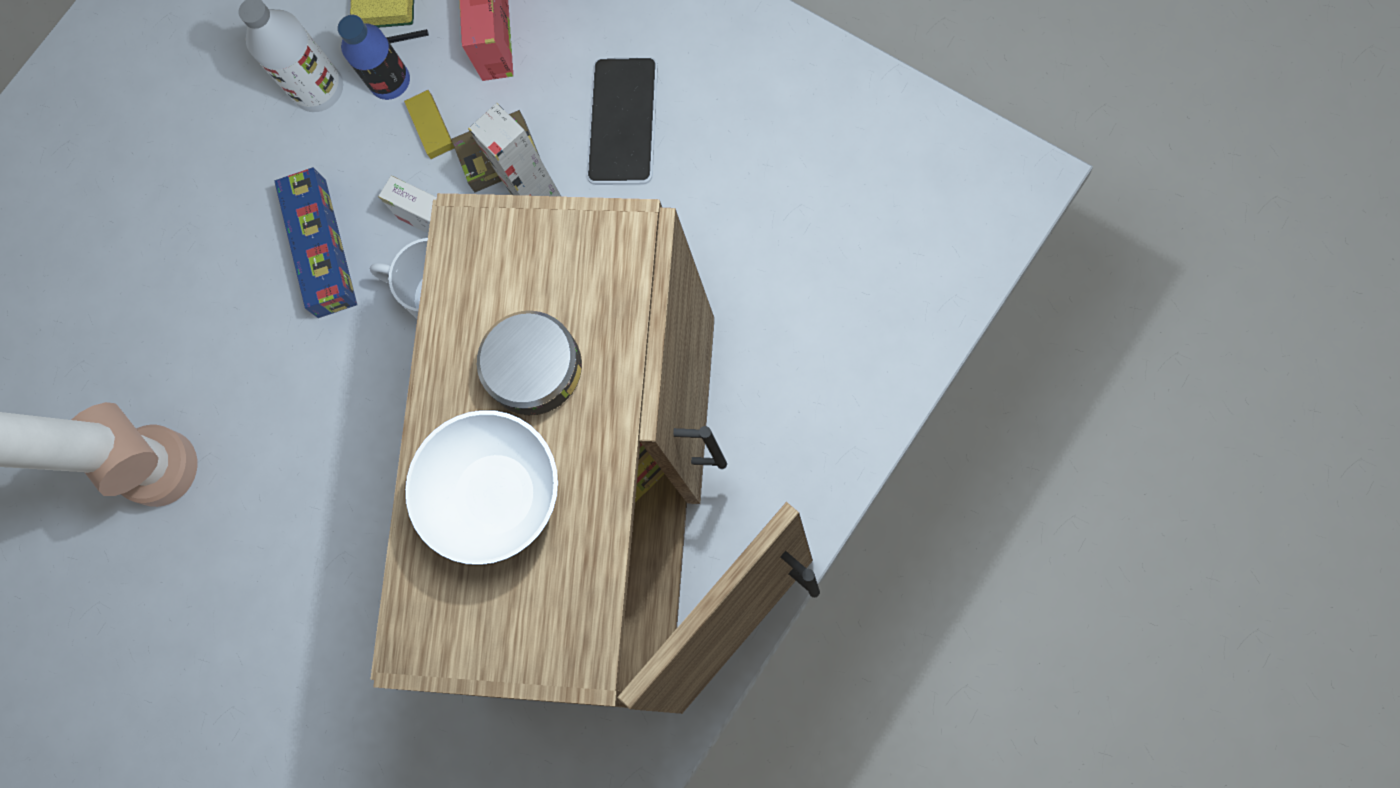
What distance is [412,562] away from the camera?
113.0 centimetres

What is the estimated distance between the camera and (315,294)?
151.9cm

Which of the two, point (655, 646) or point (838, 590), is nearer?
point (655, 646)

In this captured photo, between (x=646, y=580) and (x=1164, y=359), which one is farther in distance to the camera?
(x=1164, y=359)

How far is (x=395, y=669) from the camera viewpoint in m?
1.110

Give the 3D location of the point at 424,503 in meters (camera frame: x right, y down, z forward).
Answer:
(-0.228, 0.091, 1.114)

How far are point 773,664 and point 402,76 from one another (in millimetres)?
1091

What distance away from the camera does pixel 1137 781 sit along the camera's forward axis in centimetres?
204.8

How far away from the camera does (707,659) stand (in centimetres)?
126.4

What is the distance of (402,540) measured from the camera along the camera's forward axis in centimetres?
113.5

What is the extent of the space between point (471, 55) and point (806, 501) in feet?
2.092

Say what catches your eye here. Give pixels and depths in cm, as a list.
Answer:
- phone (622, 121): 156.2 cm
- bottle (373, 58): 152.6 cm

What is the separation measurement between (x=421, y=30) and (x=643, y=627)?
30.19 inches

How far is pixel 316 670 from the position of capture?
1.456 metres

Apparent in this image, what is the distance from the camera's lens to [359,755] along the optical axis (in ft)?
4.686

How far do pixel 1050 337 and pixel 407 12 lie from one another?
1.175m

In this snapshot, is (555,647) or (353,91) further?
(353,91)

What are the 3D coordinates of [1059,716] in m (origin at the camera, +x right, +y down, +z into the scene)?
(0.557, 0.500, 2.084)
